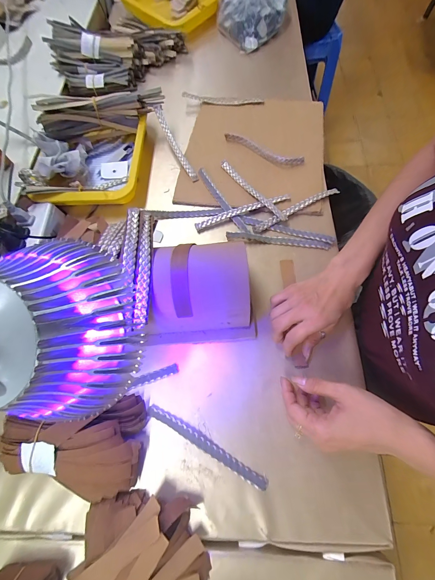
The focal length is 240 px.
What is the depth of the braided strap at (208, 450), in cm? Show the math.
Edge pixels: (149, 406), (268, 485)
Real size ≈ 18.2 cm
Size in the image = √((268 - 149)² + (485 - 406)²) = 143 px
Depth = focal length × real size / size in the image = 240 × 18.2 / 143 = 30.5 cm
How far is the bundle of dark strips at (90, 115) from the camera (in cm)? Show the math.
Edge pixels: (33, 109), (164, 98)
Real size ≈ 26.1 cm
Size in the image = √((164 - 33)² + (109 - 98)²) = 131 px
Depth = focal length × real size / size in the image = 240 × 26.1 / 131 = 47.8 cm
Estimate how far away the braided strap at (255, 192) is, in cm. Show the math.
Edge pixels: (221, 163), (286, 220)
Real size ≈ 15.5 cm
Size in the image = √((286 - 221)² + (220 - 163)²) = 86 px
Depth = focal length × real size / size in the image = 240 × 15.5 / 86 = 43.3 cm
